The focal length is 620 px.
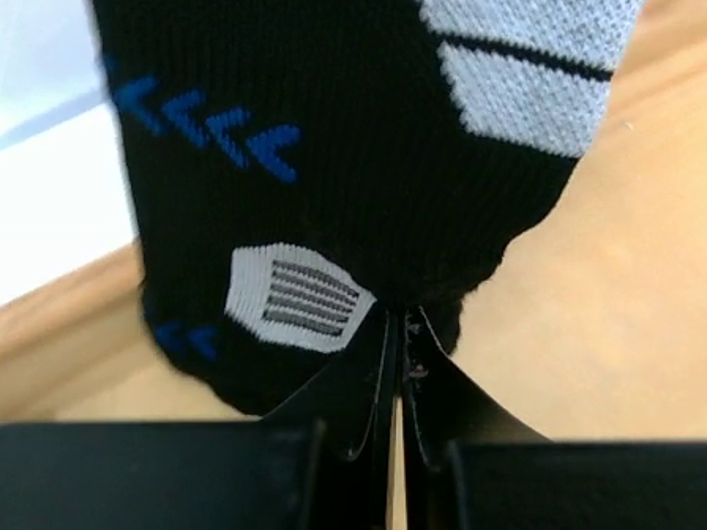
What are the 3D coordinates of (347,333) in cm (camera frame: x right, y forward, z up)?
(-0.1, 14.0, -1.5)

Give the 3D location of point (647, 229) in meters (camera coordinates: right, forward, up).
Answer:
(0.105, 0.214, 0.013)

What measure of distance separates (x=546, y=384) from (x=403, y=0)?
0.149 meters

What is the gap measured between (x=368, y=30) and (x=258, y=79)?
0.071 ft

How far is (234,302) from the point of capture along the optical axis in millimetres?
141

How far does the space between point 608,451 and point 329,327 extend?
0.108 meters

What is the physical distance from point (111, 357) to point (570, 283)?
159 millimetres

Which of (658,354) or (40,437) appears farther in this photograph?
(658,354)

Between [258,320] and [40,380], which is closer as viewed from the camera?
[258,320]

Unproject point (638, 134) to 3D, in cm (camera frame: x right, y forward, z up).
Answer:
(11.2, 23.3, 5.1)

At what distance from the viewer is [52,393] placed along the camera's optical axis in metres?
0.215

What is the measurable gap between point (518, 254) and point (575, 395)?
5.3cm

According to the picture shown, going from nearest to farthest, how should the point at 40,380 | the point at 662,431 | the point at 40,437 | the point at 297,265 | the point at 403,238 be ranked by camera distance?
the point at 40,437 → the point at 403,238 → the point at 297,265 → the point at 662,431 → the point at 40,380

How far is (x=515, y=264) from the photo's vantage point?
21.7 cm

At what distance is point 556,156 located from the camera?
0.289ft

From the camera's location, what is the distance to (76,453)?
0.117ft

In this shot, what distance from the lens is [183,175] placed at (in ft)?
0.386

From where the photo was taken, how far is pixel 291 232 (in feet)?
0.400

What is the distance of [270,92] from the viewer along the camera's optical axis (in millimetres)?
97

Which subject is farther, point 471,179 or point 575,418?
point 575,418

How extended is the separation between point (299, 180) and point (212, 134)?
17mm

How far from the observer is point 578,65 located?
3.17 inches

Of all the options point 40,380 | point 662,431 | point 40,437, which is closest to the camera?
point 40,437
